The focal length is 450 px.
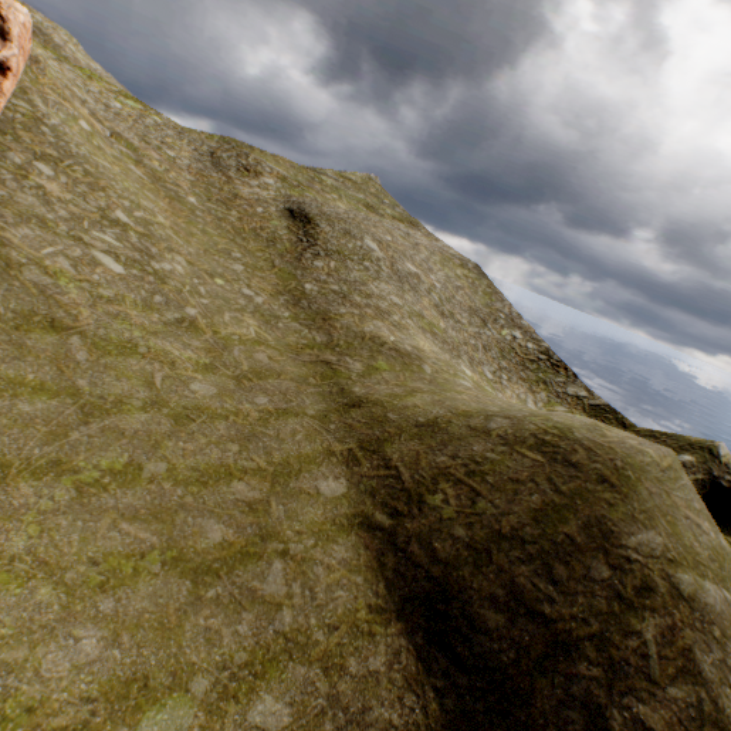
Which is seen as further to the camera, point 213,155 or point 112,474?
point 213,155

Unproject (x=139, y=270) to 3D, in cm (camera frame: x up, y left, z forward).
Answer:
(481, 1134, 2223)

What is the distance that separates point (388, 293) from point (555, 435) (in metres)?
19.8

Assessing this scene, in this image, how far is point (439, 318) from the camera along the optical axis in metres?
39.5

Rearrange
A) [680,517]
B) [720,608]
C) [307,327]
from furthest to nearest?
[307,327], [680,517], [720,608]

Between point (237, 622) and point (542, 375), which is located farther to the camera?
point (542, 375)

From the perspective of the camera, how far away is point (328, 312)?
95.8 ft

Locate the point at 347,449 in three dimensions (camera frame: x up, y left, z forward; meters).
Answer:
(-3.36, 0.79, 18.51)

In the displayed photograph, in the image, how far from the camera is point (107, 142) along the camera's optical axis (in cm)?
3151

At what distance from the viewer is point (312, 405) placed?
21.2m

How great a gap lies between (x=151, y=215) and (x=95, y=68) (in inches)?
2592

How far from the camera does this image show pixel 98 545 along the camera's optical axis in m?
12.2

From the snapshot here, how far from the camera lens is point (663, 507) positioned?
16.3m

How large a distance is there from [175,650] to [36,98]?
31670 millimetres

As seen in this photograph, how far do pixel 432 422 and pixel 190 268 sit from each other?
1641 cm

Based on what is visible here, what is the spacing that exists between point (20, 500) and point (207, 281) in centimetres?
1651

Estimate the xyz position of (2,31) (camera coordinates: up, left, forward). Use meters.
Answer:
(18.64, 20.28, 24.20)

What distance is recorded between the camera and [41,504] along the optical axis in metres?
12.2

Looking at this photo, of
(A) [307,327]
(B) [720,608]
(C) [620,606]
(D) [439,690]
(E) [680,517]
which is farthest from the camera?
(A) [307,327]

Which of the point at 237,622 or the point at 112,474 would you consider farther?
the point at 112,474

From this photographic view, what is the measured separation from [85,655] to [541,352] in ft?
142

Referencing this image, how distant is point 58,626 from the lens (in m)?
10.4

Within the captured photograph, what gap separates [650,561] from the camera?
14479 mm
